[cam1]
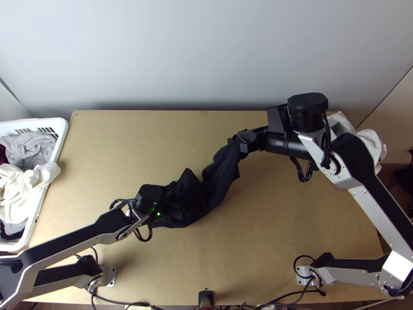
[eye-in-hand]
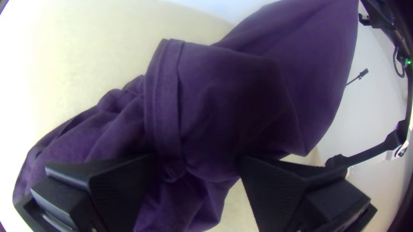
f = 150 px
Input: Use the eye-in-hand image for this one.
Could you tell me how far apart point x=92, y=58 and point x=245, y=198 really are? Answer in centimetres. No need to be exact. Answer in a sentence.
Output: I'd say 33 centimetres.
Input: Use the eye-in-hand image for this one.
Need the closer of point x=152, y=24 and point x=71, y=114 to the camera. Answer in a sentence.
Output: It's point x=71, y=114.
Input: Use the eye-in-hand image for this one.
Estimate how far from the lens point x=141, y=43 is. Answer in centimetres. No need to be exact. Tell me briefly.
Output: Roughly 23 centimetres.
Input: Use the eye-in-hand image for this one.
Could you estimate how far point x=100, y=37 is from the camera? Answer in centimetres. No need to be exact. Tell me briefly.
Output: Roughly 19 centimetres.
